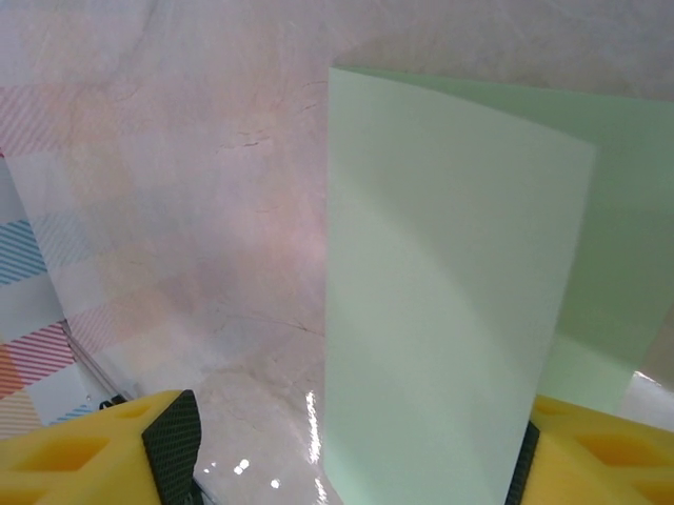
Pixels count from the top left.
Between point (x=94, y=82) and point (x=149, y=262), the one lying at greater depth is point (x=149, y=262).
From the viewpoint of this photo, point (x=338, y=27) is 11.5 cm away.
Straight-line distance, point (x=581, y=399) to point (x=149, y=262): 26.4 cm.
The direct distance between point (x=264, y=99) and point (x=373, y=83) works out to 5.0 cm.
Point (x=264, y=99) sits 14.6 cm from the camera.
In this image, the depth of point (x=319, y=169) is roughly 14.0 cm.
The distance separating point (x=319, y=169) and point (x=338, y=27) is roughly 4.3 cm.
Seen from the camera, point (x=373, y=83) lies at a depth of 11.3 cm.
